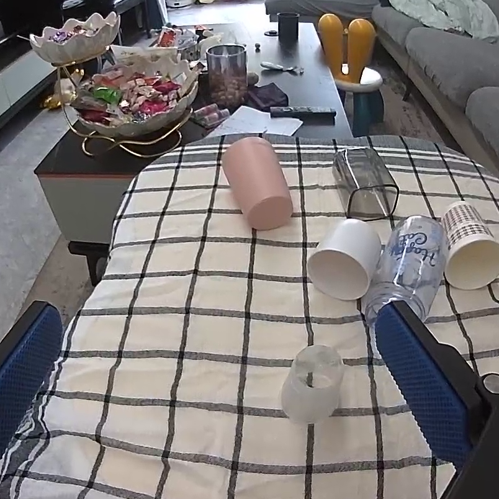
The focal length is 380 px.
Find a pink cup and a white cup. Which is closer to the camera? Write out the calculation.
Pink cup: at (252, 168), depth ≈ 45.9 cm
White cup: at (341, 266), depth ≈ 34.9 cm
Depths: 34.9 < 45.9
Closer to the camera: white cup
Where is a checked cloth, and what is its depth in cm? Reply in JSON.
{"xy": [155, 459], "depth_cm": 25.6}
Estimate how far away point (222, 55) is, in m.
0.87
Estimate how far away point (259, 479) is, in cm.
23.9
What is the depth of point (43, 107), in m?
2.08
